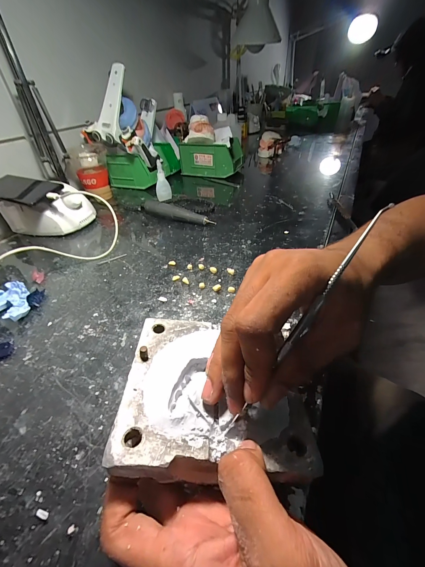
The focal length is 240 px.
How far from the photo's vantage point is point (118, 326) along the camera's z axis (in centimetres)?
29.1

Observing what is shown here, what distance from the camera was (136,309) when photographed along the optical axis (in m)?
0.311

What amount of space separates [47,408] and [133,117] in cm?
61.3

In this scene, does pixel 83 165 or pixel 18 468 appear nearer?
pixel 18 468

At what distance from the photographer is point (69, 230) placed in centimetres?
47.0

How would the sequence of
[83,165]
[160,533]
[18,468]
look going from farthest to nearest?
[83,165], [18,468], [160,533]

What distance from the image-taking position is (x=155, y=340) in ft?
0.670

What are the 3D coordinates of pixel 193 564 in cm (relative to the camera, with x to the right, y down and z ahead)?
(-0.8, 12.2, 10.6)

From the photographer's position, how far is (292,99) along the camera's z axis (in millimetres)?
1482

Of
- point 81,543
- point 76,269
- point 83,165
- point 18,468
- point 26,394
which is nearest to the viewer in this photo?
point 81,543

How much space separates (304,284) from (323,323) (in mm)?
32

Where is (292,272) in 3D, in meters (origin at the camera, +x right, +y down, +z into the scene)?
(0.044, -0.006, 0.134)

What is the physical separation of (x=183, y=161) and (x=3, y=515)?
767 mm

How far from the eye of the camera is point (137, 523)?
127 millimetres

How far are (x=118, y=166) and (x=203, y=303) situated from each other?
538 millimetres

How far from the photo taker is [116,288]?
34.9cm

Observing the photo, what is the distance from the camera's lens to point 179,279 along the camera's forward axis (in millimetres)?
354

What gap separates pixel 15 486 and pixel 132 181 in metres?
0.648

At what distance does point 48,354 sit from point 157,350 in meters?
0.151

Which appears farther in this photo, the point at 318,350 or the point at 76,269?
the point at 76,269

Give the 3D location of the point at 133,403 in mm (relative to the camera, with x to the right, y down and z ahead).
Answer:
(-52, 79, 161)

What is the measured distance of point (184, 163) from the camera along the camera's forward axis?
2.395ft
